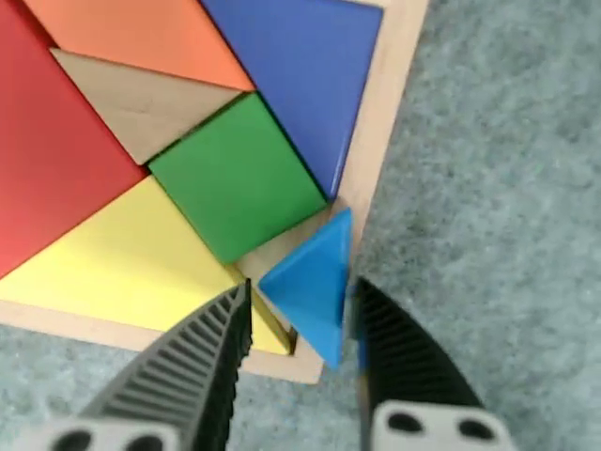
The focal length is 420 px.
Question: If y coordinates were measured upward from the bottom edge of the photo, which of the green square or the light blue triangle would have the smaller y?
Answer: the light blue triangle

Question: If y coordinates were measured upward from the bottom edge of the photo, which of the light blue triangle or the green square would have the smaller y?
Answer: the light blue triangle

